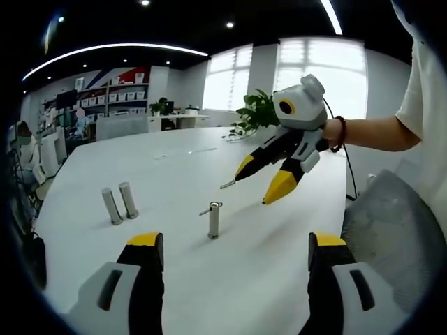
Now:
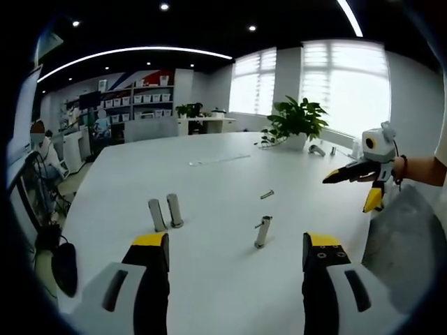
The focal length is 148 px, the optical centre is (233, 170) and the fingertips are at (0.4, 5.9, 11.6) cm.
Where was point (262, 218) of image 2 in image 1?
[210, 204]
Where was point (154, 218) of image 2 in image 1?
[108, 208]
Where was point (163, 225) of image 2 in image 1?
[118, 216]
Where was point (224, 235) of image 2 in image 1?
[177, 225]
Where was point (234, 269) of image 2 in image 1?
[184, 261]
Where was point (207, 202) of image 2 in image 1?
[164, 193]
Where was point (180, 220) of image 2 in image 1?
[134, 211]
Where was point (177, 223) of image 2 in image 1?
[132, 214]
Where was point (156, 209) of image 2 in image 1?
[110, 200]
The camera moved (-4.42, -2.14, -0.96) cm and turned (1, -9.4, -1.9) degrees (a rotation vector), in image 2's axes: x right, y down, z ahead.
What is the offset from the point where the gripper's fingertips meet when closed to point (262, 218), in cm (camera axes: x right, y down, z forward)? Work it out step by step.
In image 1: (210, 204)
Lens distortion: too large to triangulate
Depth: about 20.7 cm
Right of the camera: about 4.3 cm
Down from the camera: about 7.1 cm
Offset = (right, down, depth) - fingertips = (4.3, 7.1, 20.7) - (0.4, 5.9, 11.6) = (3.9, 1.2, 9.1) cm
Between the fingers? no
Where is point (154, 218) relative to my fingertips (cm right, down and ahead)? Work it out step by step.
In image 1: (108, 208)
Lens distortion: too large to triangulate
Depth: about 21.5 cm
Right of the camera: about -13.6 cm
Down from the camera: about 8.1 cm
Offset = (right, down, depth) - fingertips = (-13.6, 8.1, 21.5) - (0.4, 5.9, 11.6) = (-14.0, 2.2, 9.9) cm
Between the fingers? no
